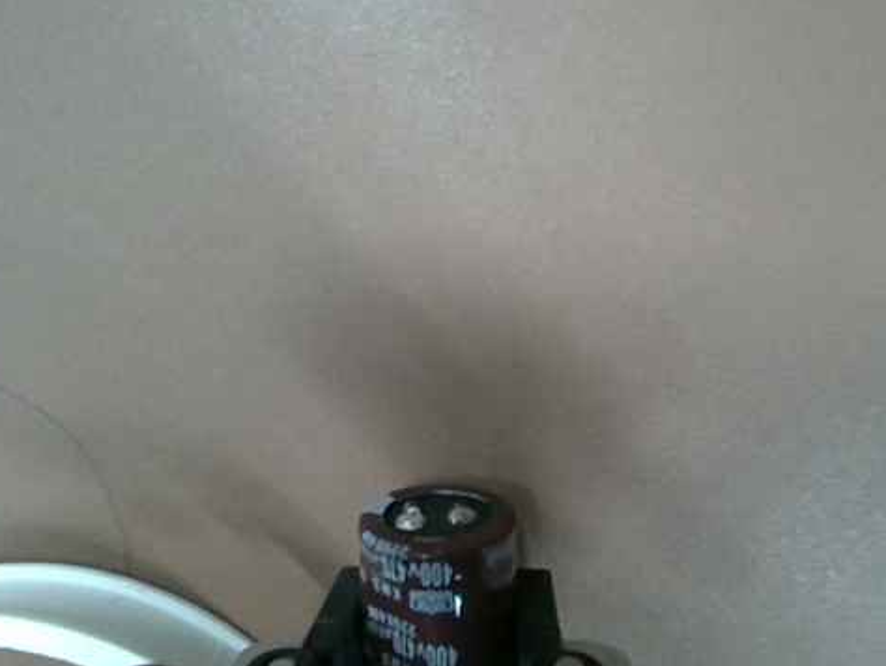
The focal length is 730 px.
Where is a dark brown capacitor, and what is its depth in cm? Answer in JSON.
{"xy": [438, 558], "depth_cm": 12.2}
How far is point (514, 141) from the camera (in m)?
0.15
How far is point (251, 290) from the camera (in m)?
0.16
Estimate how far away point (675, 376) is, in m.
0.15
